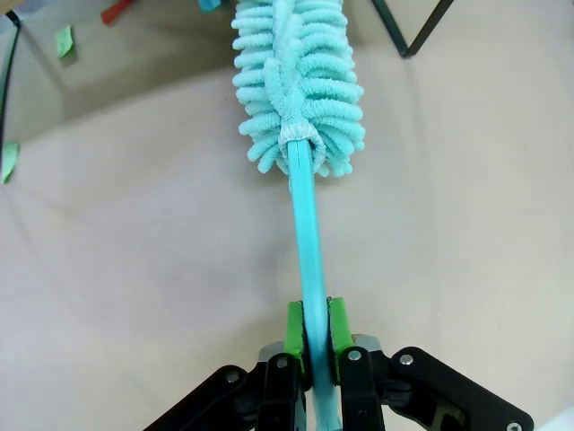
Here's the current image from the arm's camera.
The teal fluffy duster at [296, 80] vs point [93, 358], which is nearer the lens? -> teal fluffy duster at [296, 80]
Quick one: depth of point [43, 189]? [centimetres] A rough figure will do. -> 21
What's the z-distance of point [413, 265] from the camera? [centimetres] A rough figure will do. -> 23
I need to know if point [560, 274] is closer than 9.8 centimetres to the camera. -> no
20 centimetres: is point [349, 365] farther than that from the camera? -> no
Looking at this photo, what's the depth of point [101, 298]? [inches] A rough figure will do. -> 8
